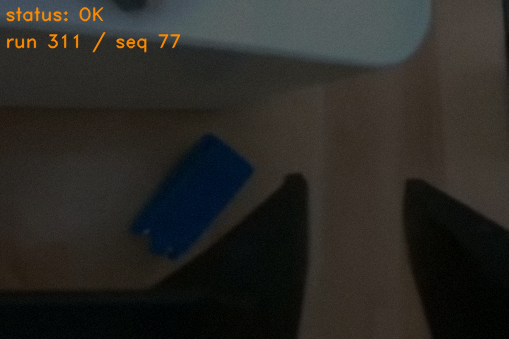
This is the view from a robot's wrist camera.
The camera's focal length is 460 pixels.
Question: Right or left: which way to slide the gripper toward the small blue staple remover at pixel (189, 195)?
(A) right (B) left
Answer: B

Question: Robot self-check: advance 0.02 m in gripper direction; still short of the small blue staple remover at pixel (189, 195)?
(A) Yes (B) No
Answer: A

